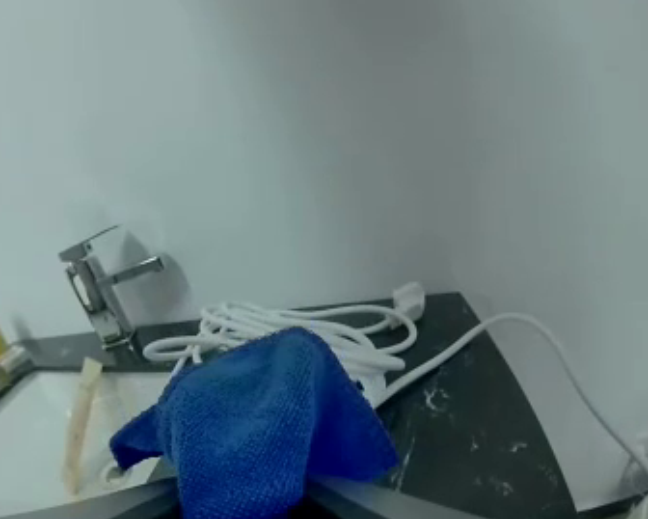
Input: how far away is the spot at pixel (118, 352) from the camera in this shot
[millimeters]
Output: 394 mm
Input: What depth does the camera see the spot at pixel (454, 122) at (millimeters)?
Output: 354 mm
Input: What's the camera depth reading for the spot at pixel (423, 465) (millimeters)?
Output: 172 mm
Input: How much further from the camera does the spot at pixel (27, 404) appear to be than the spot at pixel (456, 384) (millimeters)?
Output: 70 mm
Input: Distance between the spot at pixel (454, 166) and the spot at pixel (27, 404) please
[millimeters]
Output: 778 mm
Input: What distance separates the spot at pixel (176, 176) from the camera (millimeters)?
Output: 387 mm
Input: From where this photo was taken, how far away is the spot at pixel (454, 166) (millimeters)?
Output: 367 mm
